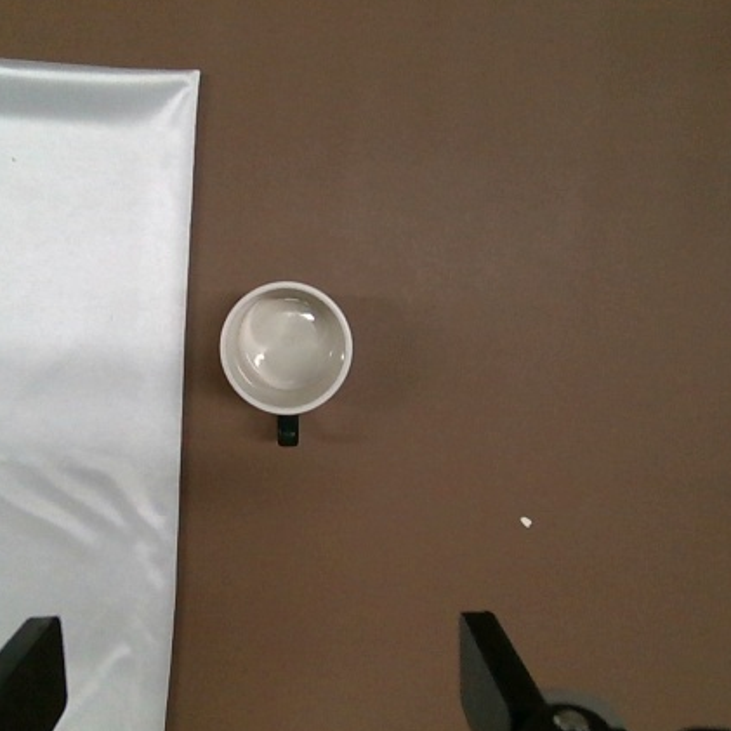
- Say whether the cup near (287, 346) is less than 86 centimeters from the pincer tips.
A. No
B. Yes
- B
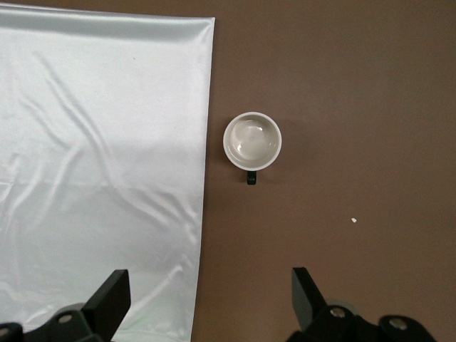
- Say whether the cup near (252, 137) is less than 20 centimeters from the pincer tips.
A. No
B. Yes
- A
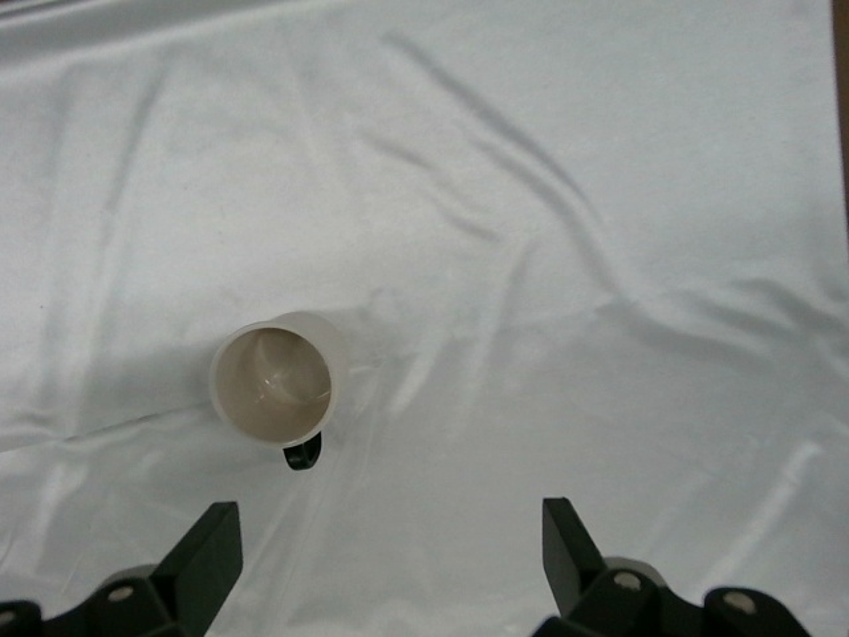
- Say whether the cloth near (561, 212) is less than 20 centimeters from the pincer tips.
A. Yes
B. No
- B
